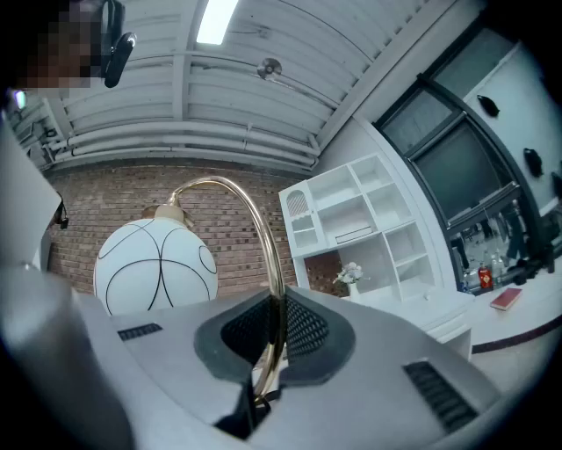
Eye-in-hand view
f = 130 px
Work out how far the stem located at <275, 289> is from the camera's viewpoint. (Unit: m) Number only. 0.10
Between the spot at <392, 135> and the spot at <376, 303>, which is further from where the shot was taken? spot at <392, 135>
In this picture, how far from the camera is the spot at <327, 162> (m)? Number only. 1.75
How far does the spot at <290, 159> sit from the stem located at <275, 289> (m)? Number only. 1.84
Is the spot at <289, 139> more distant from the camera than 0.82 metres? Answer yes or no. yes
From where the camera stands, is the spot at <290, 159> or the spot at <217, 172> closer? spot at <217, 172>
